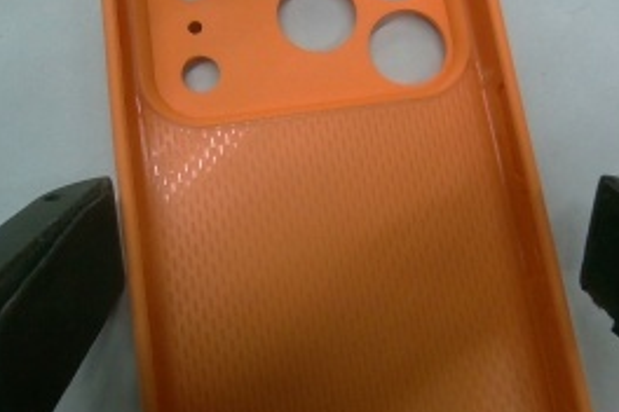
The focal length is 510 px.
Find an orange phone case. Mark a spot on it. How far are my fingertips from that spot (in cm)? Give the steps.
Where the fingertips would meet: at (344, 200), depth ~ 11.4 cm
Orange phone case: at (331, 237), depth ~ 9.8 cm
Ahead = object depth - fingertip depth = 9.8 - 11.4 = -1.6 cm
Right of the fingertips ~ -0.4 cm
Down from the fingertips ~ 0.6 cm
Total distance = sqrt(ahead**2 + right**2 + down**2) = sqrt((-1.6)**2 + (-0.4)**2 + 0.6**2) = 1.8 cm
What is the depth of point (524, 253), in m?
0.103
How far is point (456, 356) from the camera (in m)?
0.100
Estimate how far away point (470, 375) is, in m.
0.099
